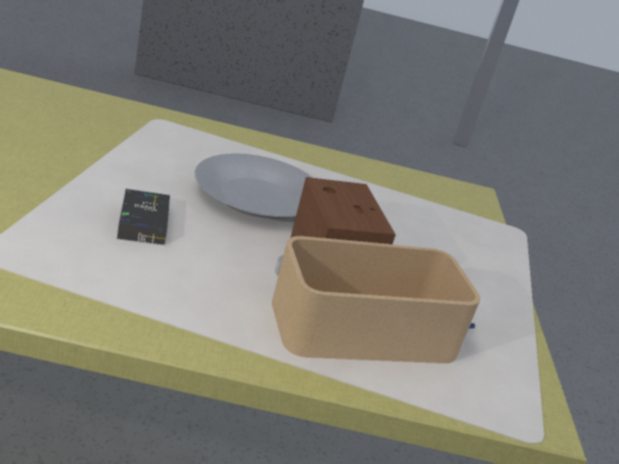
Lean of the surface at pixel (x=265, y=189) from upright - 90 degrees
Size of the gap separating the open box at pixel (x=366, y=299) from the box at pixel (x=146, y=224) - 0.131 metres
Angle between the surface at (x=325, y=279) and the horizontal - 90 degrees
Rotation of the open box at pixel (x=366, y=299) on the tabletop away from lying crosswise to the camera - 12 degrees
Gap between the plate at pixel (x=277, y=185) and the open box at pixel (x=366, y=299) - 0.121 metres
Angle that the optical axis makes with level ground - 28 degrees
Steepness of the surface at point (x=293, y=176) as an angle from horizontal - 29 degrees
